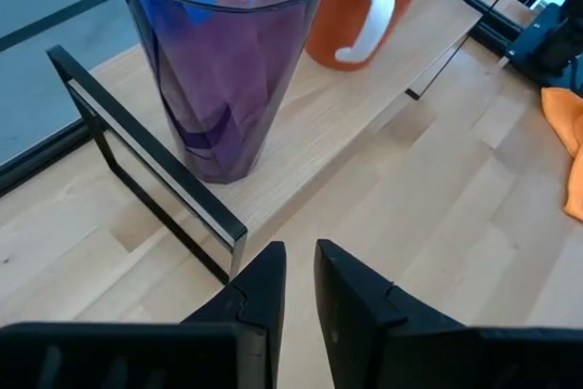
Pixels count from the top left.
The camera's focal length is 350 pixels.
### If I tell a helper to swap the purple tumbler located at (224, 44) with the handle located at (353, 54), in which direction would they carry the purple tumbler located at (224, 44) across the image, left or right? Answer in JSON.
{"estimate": "right"}

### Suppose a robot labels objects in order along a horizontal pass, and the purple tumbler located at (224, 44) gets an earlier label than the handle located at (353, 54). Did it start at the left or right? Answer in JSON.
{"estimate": "left"}

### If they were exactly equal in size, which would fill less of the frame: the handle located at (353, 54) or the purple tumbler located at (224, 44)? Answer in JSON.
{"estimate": "the handle"}

